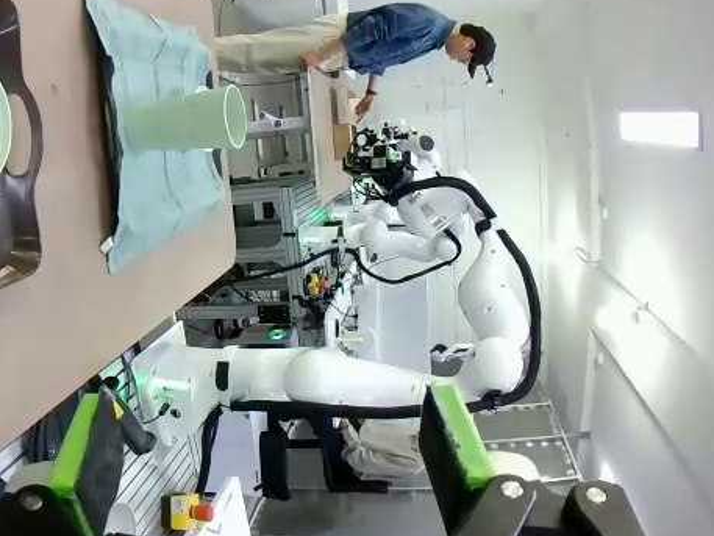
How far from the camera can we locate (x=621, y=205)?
10.984ft

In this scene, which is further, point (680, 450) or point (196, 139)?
point (680, 450)

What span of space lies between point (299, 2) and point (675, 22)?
8.795 ft

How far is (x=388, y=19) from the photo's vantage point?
2.503m

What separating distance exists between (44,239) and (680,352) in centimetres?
293.7

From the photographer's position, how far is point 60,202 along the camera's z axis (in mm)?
597

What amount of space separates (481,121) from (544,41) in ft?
3.014

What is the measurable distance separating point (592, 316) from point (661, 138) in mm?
1589

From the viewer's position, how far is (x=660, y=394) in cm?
284.2

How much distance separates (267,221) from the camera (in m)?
2.898

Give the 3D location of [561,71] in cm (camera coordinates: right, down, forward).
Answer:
(167.1, -155.5, 418.6)

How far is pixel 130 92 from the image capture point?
74.9 centimetres

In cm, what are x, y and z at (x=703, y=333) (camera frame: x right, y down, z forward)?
(168.6, 33.3, 239.4)

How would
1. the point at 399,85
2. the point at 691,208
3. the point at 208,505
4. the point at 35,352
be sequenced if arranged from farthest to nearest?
the point at 399,85, the point at 691,208, the point at 208,505, the point at 35,352

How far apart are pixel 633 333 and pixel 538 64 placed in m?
2.617

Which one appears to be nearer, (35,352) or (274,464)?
(35,352)

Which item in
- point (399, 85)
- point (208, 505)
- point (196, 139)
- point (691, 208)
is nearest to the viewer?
point (196, 139)

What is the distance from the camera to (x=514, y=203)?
16.384ft

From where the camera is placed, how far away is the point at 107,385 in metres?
0.858

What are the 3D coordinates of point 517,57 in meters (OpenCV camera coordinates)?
(1.460, -1.852, 4.685)

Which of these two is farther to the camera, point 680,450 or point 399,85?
point 399,85

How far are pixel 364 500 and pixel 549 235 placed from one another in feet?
9.088

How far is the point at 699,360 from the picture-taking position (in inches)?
95.71
